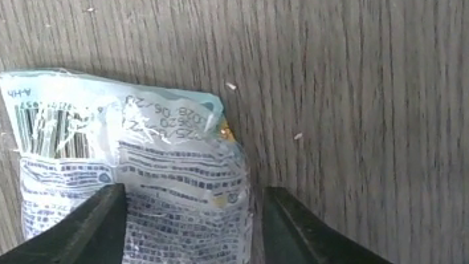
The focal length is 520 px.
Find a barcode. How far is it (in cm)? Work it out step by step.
Location: (51, 129)
Edge pixels: (52, 104), (52, 157)
Size in pixels = 157 - 104 = 53 px
Actual size ≈ 1.6 cm
Distance = focal length × actual size / size in pixels = 520 × 1.6 / 53 = 15.7 cm
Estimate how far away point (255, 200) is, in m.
0.155
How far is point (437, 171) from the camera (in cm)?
14.4
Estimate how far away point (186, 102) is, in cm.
14.5
